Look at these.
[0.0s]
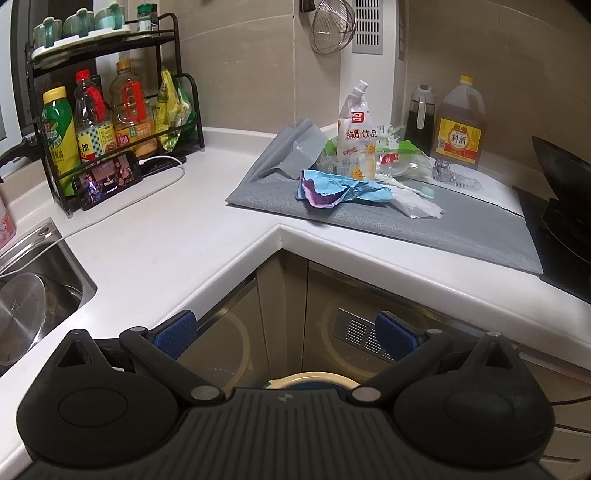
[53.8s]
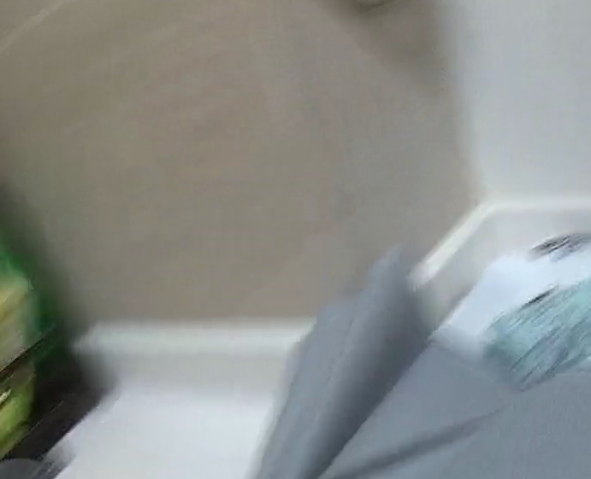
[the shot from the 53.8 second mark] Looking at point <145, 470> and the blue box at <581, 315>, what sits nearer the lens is the blue box at <581, 315>.
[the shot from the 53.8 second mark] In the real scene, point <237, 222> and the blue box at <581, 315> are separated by 9.1 inches, point to point.
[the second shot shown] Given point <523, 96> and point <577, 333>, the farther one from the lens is point <523, 96>.
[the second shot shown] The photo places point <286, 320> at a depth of 17.2 inches.
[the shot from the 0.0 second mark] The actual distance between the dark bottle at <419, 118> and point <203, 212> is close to 22.6 inches.
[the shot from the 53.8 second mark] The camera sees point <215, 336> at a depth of 18.8 inches.
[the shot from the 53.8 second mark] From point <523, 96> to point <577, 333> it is 8.8 inches.
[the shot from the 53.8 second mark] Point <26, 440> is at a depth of 19.3 inches.
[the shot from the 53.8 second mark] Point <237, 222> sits 16.7 inches from the camera.
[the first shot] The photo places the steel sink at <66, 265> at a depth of 13.6 inches.
